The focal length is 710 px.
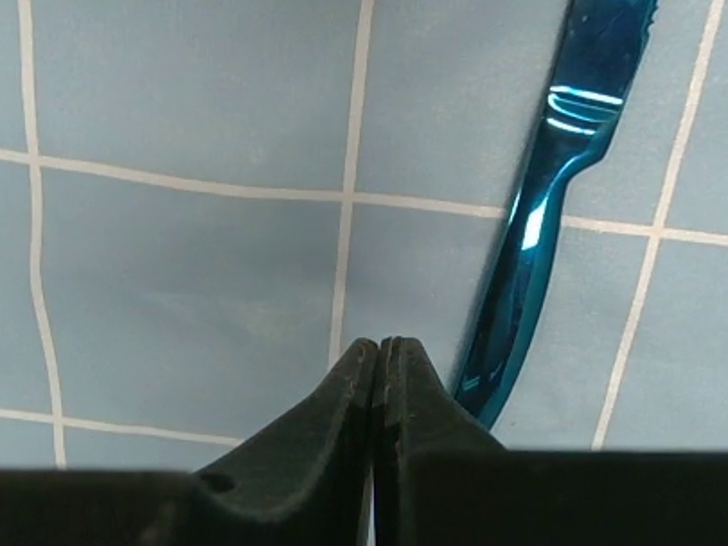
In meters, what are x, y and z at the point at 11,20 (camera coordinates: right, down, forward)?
(-0.084, -0.060, 0.174)

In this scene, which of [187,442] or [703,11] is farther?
[187,442]

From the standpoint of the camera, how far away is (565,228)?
0.182m

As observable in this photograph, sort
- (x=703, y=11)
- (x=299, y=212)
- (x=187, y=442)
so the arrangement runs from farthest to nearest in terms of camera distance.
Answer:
(x=187, y=442), (x=299, y=212), (x=703, y=11)

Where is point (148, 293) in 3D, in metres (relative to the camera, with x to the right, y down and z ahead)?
(-0.059, 0.006, 0.201)

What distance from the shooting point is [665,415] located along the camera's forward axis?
0.203 meters

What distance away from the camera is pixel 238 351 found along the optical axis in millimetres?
206

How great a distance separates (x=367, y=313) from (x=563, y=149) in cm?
6.9

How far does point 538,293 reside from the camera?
0.617ft

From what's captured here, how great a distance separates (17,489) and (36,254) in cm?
18.0

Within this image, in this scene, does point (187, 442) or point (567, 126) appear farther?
point (187, 442)

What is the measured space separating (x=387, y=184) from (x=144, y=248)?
68mm

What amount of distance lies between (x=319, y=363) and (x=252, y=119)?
0.071 metres

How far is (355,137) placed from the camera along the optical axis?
177mm

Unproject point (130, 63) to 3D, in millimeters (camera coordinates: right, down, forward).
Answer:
(-56, -51, 175)

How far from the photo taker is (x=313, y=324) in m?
0.200

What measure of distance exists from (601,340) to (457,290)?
4.4 cm

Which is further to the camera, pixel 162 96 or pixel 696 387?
pixel 696 387

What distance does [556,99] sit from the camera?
6.58 inches

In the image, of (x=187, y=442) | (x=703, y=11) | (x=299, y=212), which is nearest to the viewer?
(x=703, y=11)

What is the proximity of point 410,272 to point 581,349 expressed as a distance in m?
0.054

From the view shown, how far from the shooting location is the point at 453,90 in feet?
0.559

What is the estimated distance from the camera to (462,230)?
18.5 centimetres
